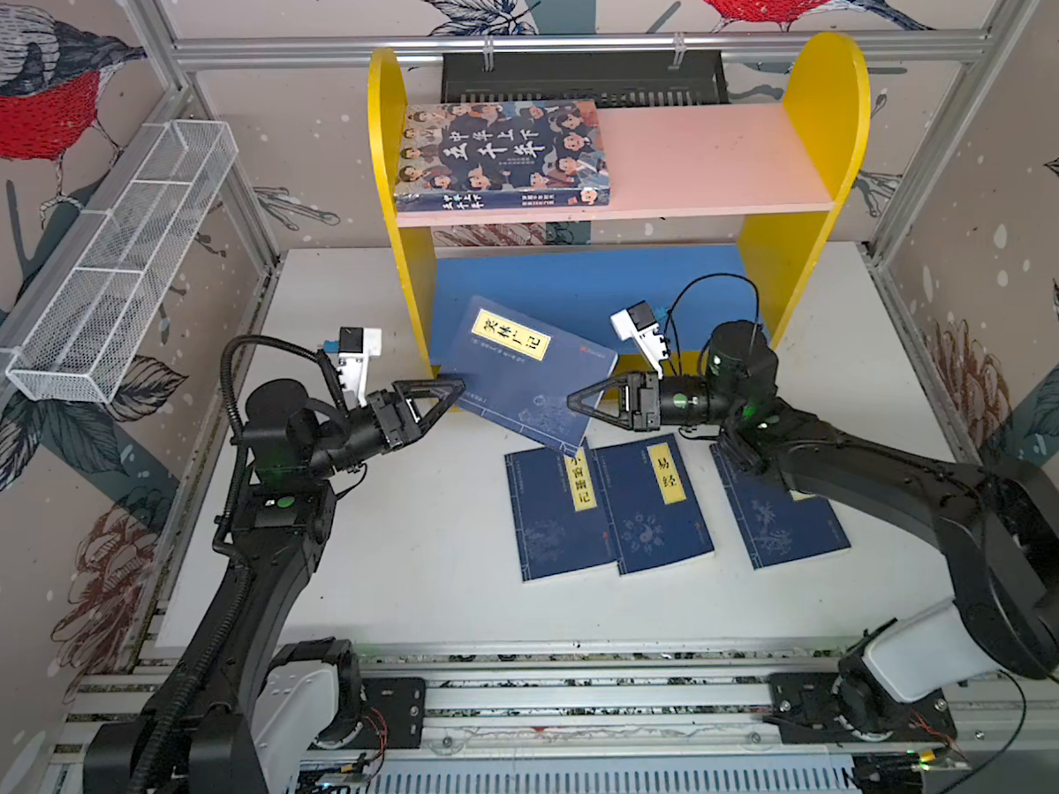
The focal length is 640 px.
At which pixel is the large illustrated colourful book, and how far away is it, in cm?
(472, 155), 73.0 cm
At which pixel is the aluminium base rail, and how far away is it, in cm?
(547, 704), 76.1 cm
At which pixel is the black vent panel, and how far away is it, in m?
(674, 81), 0.953 m
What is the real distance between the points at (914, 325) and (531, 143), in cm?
84.4
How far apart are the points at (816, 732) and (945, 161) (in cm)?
88.5
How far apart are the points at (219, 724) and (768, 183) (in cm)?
70.3
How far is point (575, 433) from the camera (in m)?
0.74
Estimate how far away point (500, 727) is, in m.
0.74
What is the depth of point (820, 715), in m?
0.73
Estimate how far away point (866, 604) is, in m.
0.83
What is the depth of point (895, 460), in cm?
54.8
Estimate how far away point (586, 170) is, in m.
0.71
